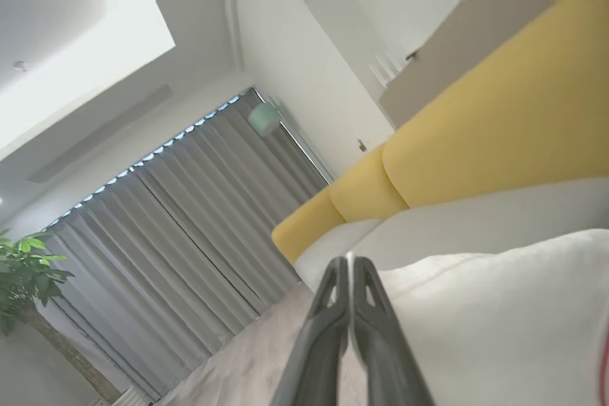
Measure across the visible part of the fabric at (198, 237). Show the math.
Real size: about 291.4 cm
Opposite edges: (82, 331), (302, 154)
Apparent size = sqrt((302 - 82)^2 + (331 - 154)^2) = 282 px
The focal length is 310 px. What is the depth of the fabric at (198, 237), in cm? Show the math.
Depth = focal length * real size / apparent size = 310 * 291.4 / 282 = 320.3 cm
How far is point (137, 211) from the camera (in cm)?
312.3
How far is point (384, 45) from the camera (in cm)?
174.8
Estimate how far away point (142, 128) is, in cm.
308.6
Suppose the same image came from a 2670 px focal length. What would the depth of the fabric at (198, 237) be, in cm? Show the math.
Depth = focal length * real size / apparent size = 2670 * 291.4 / 282 = 2759.0 cm
